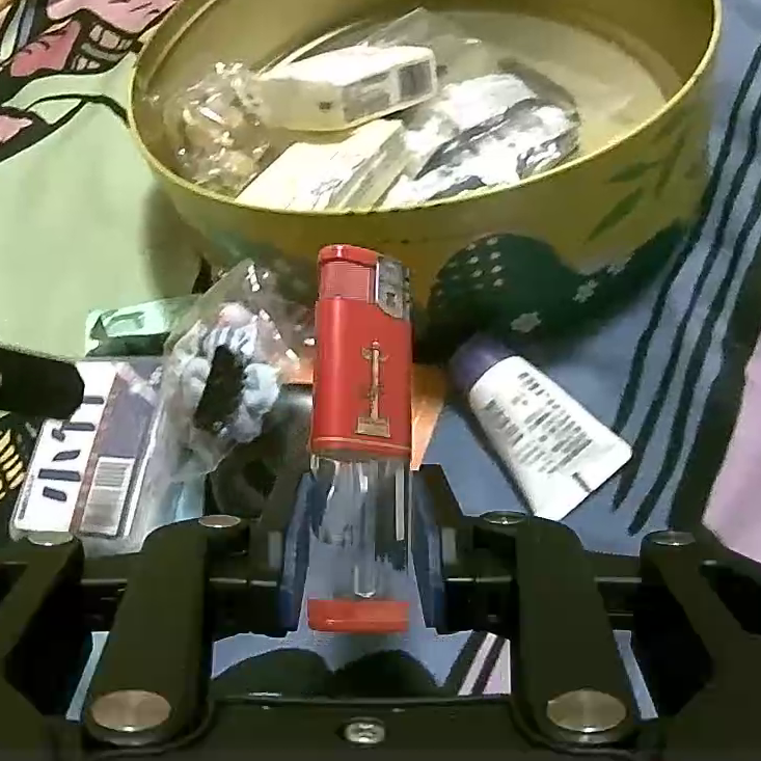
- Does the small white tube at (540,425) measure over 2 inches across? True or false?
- False
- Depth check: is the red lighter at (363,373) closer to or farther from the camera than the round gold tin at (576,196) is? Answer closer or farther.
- Closer
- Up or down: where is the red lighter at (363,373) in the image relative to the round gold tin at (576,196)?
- Down
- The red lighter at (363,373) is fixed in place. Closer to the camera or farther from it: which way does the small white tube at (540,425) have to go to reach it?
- Closer
